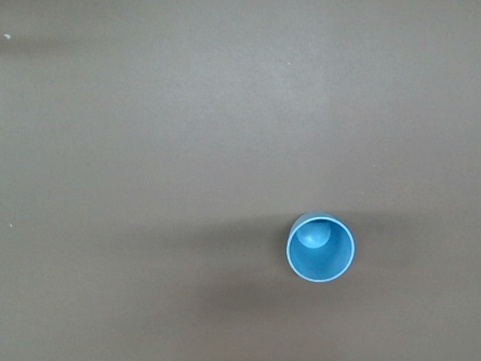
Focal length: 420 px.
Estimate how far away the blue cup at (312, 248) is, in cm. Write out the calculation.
Real span ≈ 8.9 cm
Endpoints: (286, 248), (353, 248)
Span in the image = 353 − 286 = 67 px
Depth = focal length × real span / span in the image = 420 × 8.9 / 67 = 55.8 cm
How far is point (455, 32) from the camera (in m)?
0.523
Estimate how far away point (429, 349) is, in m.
0.612
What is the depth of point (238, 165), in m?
0.552
